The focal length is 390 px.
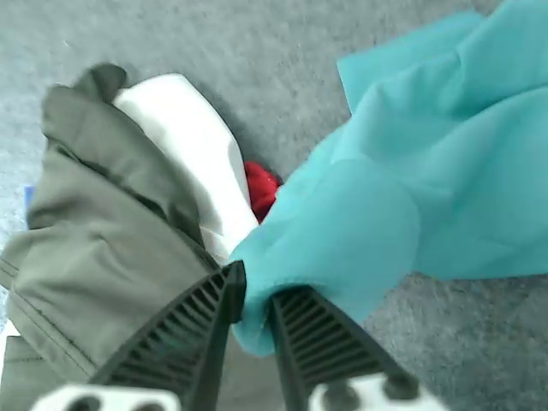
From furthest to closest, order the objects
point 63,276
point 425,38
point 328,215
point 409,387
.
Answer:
1. point 425,38
2. point 63,276
3. point 328,215
4. point 409,387

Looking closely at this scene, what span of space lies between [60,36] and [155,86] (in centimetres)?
15.3

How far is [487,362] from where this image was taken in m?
0.256

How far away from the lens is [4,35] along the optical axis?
405 mm

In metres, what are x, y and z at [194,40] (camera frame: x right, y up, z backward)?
(-0.070, 0.148, -0.347)

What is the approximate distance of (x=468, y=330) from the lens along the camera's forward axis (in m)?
0.262

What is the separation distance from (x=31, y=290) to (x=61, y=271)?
0.028 meters

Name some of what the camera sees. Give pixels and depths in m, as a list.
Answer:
- olive shirt [95,215]: 0.270 m
- red shirt [261,189]: 0.294 m
- white shirt [198,145]: 0.284 m

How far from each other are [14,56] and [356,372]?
46.3 centimetres

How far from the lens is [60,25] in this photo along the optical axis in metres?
0.388

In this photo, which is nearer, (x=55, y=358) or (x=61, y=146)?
(x=55, y=358)

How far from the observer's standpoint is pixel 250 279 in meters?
0.122

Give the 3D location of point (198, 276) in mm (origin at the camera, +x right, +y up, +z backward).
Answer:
(-44, -42, -231)

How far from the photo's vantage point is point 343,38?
1.035 feet

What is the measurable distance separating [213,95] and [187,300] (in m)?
0.257

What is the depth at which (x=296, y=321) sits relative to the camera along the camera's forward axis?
0.341 ft

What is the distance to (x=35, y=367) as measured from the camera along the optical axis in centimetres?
25.4

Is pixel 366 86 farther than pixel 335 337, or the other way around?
pixel 366 86
